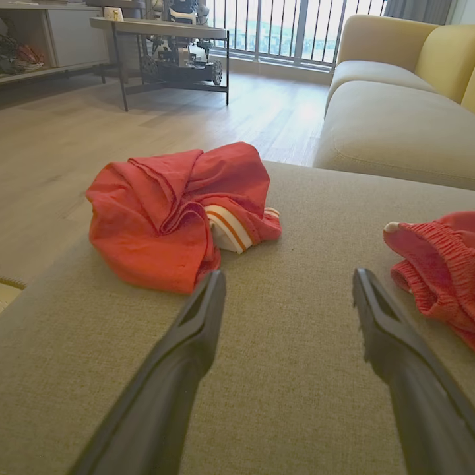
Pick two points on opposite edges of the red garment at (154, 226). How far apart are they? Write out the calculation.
Real size ≈ 15.5 cm
Endpoints: (89, 236), (263, 210)
Size in pixels = √((263 - 89)² + (236 - 210)²) = 176 px
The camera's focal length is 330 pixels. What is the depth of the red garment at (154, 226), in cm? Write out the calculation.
Depth = focal length × real size / size in pixels = 330 × 15.5 / 176 = 29.1 cm
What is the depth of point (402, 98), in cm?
122.3
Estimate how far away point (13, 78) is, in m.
1.752
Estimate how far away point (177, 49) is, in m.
2.560
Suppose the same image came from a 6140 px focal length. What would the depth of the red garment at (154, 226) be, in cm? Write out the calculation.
Depth = focal length × real size / size in pixels = 6140 × 15.5 / 176 = 540.7 cm
